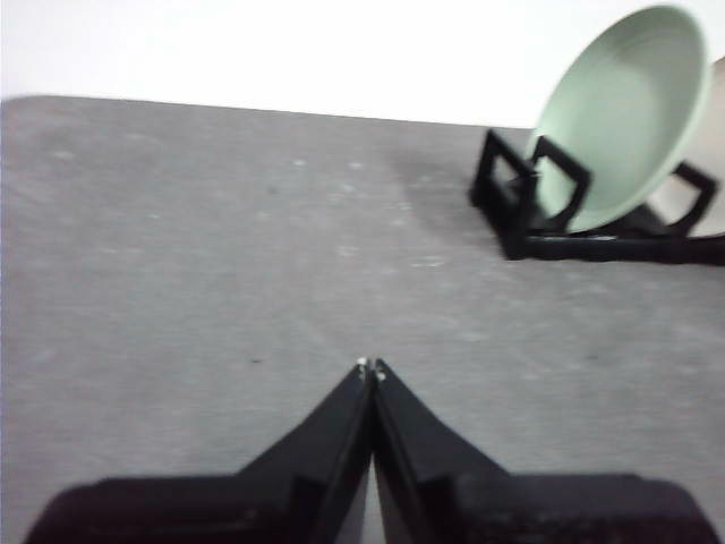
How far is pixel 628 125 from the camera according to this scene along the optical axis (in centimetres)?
45.0

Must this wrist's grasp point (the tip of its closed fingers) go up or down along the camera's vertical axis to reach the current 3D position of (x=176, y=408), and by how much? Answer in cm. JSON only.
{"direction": "down", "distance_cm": 4.3}

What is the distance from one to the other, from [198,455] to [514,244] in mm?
298

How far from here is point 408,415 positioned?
99 mm

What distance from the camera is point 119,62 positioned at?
2.151 ft

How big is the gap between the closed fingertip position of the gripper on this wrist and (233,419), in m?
0.158

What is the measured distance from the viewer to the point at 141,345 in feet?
0.993

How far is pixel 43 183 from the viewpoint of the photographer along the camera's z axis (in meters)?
0.456

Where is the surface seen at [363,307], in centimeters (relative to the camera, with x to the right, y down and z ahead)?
(-0.6, 2.4, 35.8)

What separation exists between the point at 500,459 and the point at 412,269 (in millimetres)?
178

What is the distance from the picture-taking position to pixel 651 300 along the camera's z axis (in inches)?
16.04

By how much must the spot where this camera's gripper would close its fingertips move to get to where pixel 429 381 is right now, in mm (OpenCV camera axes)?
(35, 38, 172)

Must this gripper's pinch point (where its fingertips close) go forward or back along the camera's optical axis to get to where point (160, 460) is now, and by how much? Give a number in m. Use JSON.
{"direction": "forward", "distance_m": 0.109}

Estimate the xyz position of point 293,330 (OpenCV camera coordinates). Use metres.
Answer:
(-0.049, 0.037, 0.329)

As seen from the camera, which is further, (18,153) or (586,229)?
(18,153)

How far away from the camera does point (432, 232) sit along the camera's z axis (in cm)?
46.4

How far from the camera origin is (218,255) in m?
0.391

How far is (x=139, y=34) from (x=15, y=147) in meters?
0.226

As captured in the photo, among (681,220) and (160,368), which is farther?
(681,220)

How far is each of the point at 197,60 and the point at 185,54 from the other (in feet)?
0.052

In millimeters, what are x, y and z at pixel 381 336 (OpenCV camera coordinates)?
(7, 41, 334)

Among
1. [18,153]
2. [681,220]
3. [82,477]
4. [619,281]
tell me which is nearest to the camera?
[82,477]

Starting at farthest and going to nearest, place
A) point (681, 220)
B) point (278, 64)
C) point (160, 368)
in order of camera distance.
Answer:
point (278, 64) → point (681, 220) → point (160, 368)

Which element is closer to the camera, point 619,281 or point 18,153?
point 619,281

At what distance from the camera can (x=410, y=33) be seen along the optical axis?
0.697m

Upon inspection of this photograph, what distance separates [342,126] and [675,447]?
1.778ft

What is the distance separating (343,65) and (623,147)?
1.319 ft
